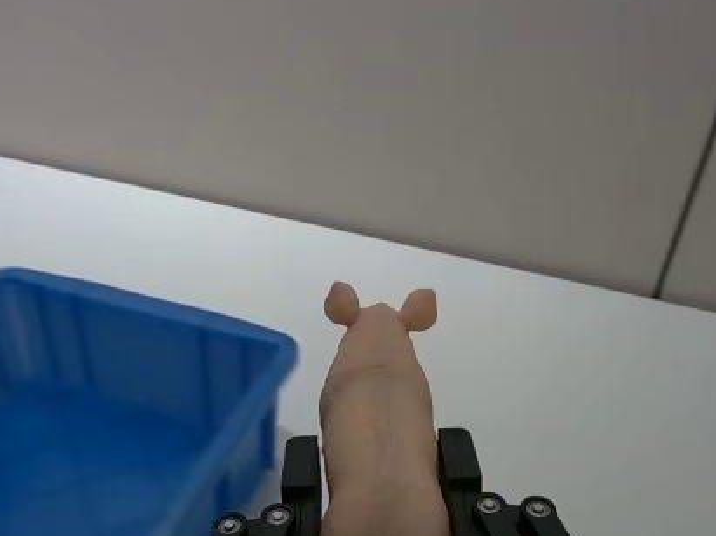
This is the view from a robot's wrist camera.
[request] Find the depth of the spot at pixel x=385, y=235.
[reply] About 23.1 in.
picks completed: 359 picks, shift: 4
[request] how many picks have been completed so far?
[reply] 359 picks
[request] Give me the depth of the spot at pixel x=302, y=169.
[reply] About 23.0 in.
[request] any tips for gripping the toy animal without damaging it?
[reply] squeeze gently around its body
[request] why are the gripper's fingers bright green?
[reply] they aren't, they're black
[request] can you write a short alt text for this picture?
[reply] a robot gripper holds a pinkish toy animal with round ears over a white surface.
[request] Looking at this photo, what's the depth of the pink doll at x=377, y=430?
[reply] About 6.0 in.
